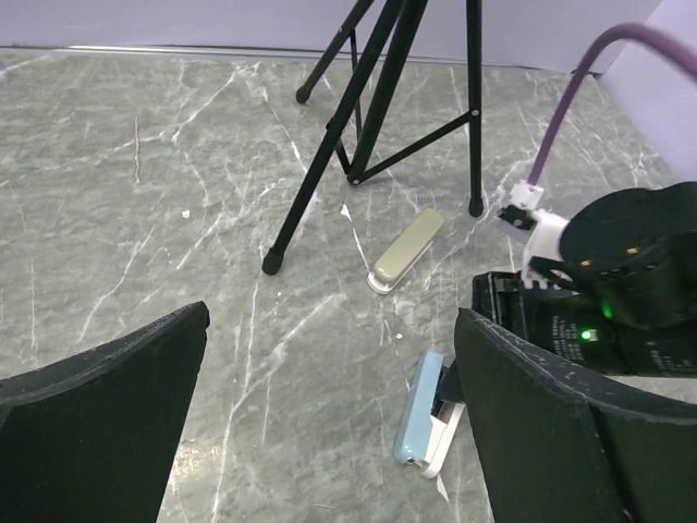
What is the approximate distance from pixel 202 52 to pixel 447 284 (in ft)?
1.539

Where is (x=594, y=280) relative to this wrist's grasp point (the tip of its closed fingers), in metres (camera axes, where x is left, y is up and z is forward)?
(-0.132, 0.009, 0.066)

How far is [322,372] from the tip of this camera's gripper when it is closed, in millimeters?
259

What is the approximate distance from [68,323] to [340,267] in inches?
10.14

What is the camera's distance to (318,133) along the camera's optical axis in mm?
565

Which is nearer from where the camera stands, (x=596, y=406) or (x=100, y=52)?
(x=596, y=406)

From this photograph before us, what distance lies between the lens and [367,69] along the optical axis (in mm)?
334

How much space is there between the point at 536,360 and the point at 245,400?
1.035 feet

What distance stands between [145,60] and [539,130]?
59.7cm

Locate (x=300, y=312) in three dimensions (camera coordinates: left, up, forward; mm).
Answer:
(46, -47, 422)

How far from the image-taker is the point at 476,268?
1.646ft

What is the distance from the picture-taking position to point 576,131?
2.333 ft

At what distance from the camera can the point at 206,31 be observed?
23.33 inches

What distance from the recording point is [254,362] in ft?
1.265

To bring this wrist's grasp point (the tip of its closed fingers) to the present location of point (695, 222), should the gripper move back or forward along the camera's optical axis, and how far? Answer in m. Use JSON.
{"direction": "forward", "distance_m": 0.038}

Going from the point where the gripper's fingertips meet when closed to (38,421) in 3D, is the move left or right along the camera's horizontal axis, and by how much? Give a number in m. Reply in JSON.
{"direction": "left", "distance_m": 0.044}

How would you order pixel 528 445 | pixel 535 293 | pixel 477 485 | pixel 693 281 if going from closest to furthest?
pixel 528 445, pixel 693 281, pixel 535 293, pixel 477 485

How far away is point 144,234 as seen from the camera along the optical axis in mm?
429

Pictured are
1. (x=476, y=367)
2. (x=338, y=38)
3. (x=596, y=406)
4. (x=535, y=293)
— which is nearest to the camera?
(x=596, y=406)

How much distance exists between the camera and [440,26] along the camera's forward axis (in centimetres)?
68.6

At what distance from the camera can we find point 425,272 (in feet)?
1.581

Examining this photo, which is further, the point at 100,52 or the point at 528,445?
the point at 100,52

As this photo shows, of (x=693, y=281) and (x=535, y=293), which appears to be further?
(x=535, y=293)

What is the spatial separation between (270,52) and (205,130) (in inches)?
7.80

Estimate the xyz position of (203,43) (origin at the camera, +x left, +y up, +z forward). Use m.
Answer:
(0.207, 0.317, 0.607)

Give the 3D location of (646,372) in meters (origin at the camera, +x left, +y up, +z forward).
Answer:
(-0.177, -0.064, 0.249)

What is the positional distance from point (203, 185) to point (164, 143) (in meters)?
0.078
